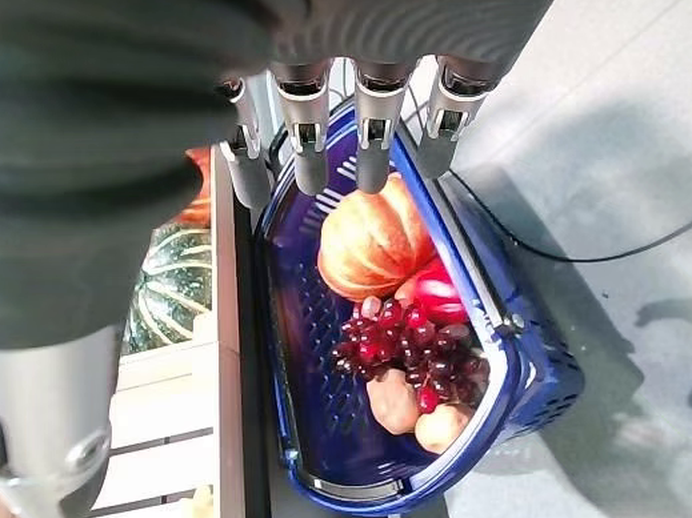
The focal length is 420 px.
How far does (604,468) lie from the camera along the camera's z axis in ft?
1.852

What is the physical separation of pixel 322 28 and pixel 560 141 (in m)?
0.765

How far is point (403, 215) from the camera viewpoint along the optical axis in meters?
0.559

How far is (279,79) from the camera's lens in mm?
127

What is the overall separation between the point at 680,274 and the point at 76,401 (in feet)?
2.249

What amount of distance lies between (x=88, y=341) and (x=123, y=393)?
628 mm

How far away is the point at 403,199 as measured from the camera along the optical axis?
1.847 feet

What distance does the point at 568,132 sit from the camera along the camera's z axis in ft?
2.380

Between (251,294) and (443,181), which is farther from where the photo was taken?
(251,294)

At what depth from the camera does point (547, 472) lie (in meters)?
0.612

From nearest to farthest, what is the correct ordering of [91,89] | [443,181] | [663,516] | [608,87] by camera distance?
[91,89] < [443,181] < [663,516] < [608,87]

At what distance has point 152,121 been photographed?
5.4cm

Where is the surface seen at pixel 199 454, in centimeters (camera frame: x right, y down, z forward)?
(-20.5, 27.6, 57.9)

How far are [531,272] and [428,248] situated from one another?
224 mm

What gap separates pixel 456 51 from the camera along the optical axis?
9.0 centimetres

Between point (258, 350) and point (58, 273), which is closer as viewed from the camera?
point (58, 273)

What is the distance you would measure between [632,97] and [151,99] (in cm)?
80.1

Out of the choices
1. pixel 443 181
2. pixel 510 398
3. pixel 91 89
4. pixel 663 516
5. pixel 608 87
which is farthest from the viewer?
pixel 608 87

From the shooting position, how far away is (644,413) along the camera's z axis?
548 millimetres

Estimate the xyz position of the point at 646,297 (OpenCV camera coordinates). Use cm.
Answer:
(40.4, 5.4, 57.6)

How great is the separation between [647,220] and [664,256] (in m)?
0.057

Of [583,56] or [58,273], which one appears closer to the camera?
[58,273]

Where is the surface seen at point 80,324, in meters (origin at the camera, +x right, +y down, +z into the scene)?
(-0.040, 0.010, 0.063)
